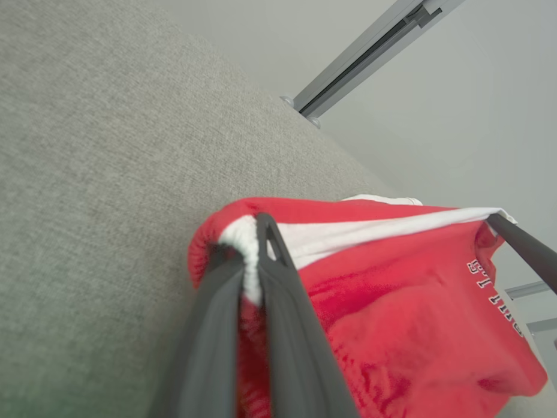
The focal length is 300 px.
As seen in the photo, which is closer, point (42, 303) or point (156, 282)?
point (42, 303)

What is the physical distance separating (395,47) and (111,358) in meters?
0.563

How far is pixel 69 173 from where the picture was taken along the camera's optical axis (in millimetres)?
100

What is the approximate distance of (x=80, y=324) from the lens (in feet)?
0.274

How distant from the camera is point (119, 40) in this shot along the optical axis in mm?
150

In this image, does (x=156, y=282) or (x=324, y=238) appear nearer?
(x=156, y=282)

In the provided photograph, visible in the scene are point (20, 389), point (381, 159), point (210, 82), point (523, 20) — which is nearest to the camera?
point (20, 389)

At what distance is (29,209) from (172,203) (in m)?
0.049

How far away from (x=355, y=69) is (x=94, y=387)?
563 millimetres

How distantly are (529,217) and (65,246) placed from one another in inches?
39.02

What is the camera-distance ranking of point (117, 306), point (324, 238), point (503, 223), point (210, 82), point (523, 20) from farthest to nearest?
point (523, 20) → point (503, 223) → point (210, 82) → point (324, 238) → point (117, 306)

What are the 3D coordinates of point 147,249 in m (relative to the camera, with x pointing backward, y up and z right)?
(-0.107, -0.015, -0.049)

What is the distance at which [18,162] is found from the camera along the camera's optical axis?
90 millimetres

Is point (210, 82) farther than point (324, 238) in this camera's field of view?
Yes

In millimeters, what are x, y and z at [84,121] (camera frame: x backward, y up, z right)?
(-113, 36, -79)

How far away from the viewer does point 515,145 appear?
2.018 feet

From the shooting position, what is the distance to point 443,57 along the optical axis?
1.614 ft

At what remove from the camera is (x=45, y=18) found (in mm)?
124

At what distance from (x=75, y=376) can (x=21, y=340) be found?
1.7 centimetres

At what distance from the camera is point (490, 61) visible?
491 millimetres

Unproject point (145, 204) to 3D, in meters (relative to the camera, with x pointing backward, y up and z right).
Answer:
(-0.115, 0.002, -0.053)

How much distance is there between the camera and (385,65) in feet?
1.674

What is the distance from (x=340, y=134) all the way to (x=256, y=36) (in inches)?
10.07
